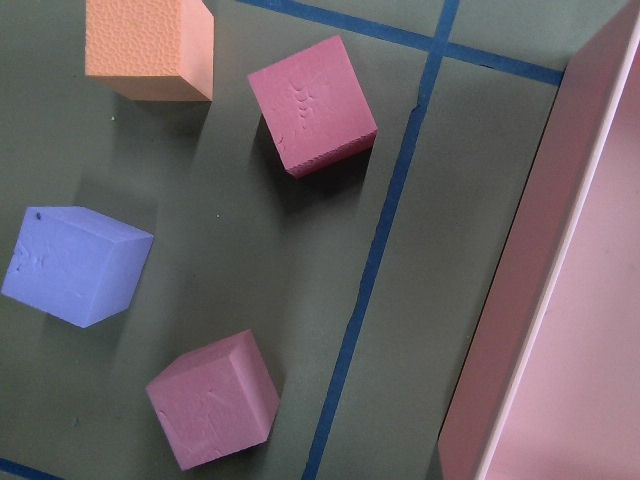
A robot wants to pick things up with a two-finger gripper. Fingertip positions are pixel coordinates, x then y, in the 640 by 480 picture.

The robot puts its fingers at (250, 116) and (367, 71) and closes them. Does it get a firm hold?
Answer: Yes

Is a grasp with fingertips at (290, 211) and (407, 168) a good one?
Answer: No

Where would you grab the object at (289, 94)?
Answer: [[260, 139], [375, 89]]

